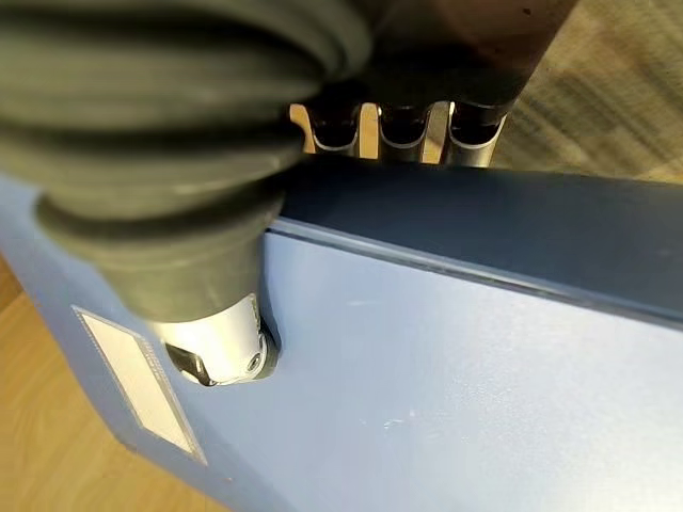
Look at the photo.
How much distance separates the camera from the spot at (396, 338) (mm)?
roughly 73 millimeters
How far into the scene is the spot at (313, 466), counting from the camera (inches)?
roughly 4.7 inches
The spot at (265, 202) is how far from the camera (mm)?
roughly 69 millimeters
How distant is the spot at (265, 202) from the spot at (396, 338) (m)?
roughly 0.040 meters
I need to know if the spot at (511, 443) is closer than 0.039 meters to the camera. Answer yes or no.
no
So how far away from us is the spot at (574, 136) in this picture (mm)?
roughly 631 millimeters
